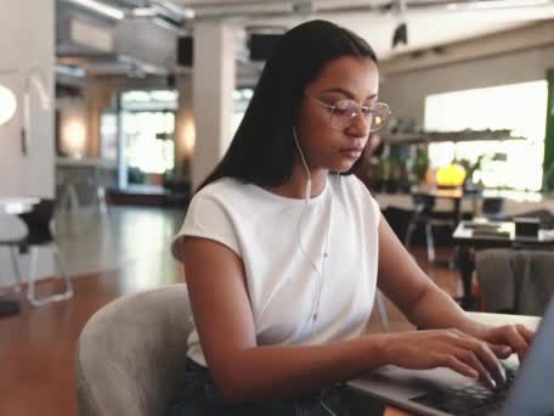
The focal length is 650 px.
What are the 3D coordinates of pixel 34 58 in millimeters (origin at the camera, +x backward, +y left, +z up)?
(-6251, 2370, 1455)

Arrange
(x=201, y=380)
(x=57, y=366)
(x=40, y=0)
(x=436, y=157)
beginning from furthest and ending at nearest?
1. (x=436, y=157)
2. (x=40, y=0)
3. (x=57, y=366)
4. (x=201, y=380)

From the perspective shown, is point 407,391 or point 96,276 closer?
point 407,391

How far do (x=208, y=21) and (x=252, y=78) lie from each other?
21.5ft

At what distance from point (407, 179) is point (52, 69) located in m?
4.99

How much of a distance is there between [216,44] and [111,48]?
2.03 m

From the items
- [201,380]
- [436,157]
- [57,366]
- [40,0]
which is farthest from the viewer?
[436,157]

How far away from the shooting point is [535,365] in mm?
728

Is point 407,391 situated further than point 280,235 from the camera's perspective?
No

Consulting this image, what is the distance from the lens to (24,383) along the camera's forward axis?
345 cm

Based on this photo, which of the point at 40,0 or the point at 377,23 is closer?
the point at 40,0

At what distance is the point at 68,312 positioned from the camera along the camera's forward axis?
5.11 m

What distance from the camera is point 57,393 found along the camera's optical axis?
10.9 feet

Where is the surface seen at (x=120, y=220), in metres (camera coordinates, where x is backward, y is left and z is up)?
(-12.43, 3.02, -0.25)

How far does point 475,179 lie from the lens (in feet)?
32.0

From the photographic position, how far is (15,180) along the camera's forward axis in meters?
6.08

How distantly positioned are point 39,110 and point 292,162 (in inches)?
225

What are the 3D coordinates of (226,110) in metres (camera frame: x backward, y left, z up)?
(-9.26, 0.72, 1.40)

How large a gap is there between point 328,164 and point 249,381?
1.38 feet

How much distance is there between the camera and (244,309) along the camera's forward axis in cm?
107

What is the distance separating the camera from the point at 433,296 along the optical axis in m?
1.35

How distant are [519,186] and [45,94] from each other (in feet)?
24.6

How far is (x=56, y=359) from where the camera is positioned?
3880 millimetres
